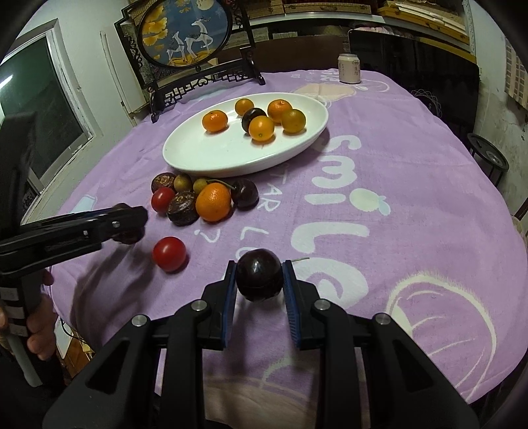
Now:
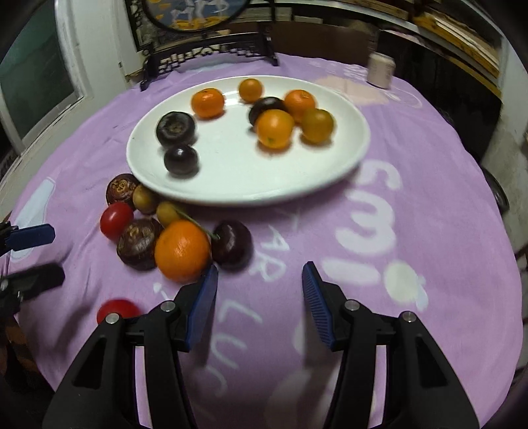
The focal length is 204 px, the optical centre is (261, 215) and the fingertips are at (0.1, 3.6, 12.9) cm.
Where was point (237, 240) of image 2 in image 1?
[246, 186]
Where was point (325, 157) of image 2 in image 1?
[300, 139]
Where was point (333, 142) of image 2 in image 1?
[306, 129]
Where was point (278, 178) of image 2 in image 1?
[268, 152]
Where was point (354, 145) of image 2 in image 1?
[318, 126]
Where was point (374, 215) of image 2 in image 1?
[339, 166]
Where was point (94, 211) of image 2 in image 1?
[140, 203]
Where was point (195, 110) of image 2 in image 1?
[206, 128]
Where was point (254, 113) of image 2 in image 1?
[245, 121]
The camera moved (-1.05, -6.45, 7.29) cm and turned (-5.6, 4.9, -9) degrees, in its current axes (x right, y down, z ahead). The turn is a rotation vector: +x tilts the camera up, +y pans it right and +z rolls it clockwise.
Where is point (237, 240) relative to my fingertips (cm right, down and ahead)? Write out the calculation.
In image 1: (246, 186)
Lens distortion: small
Corrected for the turn = (246, 186) rotated by (5.6, -4.9, 9) degrees = (234, 162)
Disparity in y = 162 - 240 = -78 px
Pixels from centre = 162 - 215 = -53 px
Depth = (focal length * move down - pixels from centre * move ahead) / disparity = (204 * (-6.45) - (-53) * 7.29) / (-78) = (-1315.8 - (-386.37)) / (-78) = -929.43 / (-78) = 11.9 cm
Right of the camera = (x - centre x) * depth / focal length = (237 - 261) * 11.9 / 204 = -1.4 cm
Down from the camera = (y - centre y) * depth / focal length = (240 - 215) * 11.9 / 204 = 1.5 cm
Offset = (right, down, depth) - fingertips = (-1.4, 1.5, 11.9) - (0.1, 3.6, 12.9) = (-1.5, -2.1, -1.0) cm
Is that point where the fingertips would close? no
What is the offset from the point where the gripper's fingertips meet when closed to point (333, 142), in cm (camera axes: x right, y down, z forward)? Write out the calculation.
In image 1: (306, 129)
Lens distortion: small
Corrected for the turn = (306, 129) rotated by (5.6, -4.9, 9) degrees = (304, 113)
Disparity in x = 304 - 333 = -29 px
Pixels from centre = 304 - 261 = 43 px
Depth = (focal length * move right - pixels from centre * move ahead) / disparity = (204 * (-1.05) - 43 * 7.29) / (-29) = (-214.2 - 313.47) / (-29) = -527.67 / (-29) = 18.2 cm
Right of the camera: about 7.0 cm
Down from the camera: about -7.1 cm
Offset = (right, down, depth) - fingertips = (7.0, -7.1, 18.2) - (0.1, 3.6, 12.9) = (6.9, -10.7, 5.3) cm
Is that point where the fingertips would close? no
